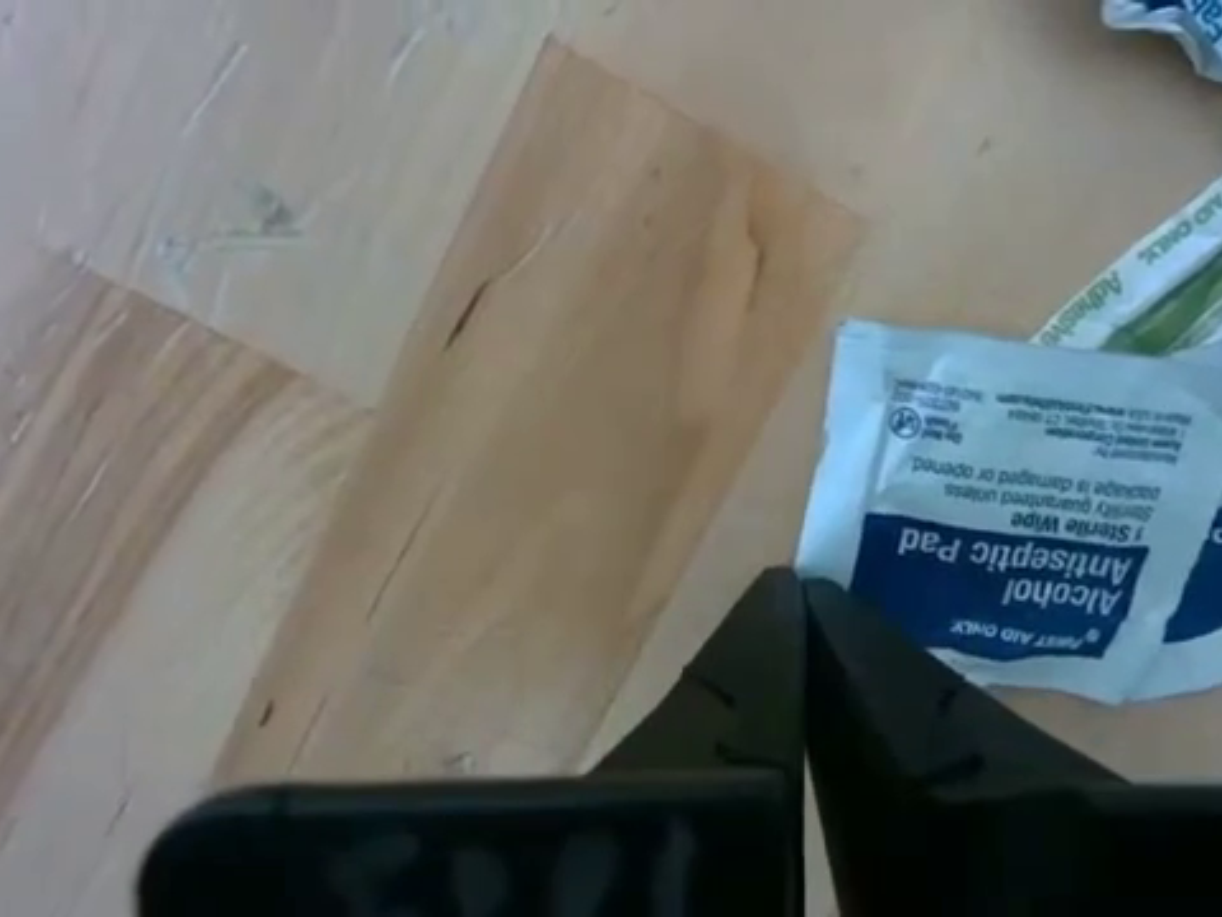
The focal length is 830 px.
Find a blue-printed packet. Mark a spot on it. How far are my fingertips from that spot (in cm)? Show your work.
Where the fingertips would meet: at (806, 610), depth: about 11.0 cm
Blue-printed packet: at (1024, 462), depth: about 10.5 cm
Forward = object depth - fingertip depth = 10.5 - 11.0 = -0.5 cm
Right of the fingertips: about 2.7 cm
Down from the fingertips: about -2.0 cm
Distance = sqrt(forward^2 + right^2 + down^2) = sqrt((-0.5)^2 + 2.7^2 + (-2.0)^2) = 3.4 cm
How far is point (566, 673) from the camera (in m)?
0.112
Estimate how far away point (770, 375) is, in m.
0.103
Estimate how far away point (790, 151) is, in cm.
9.7
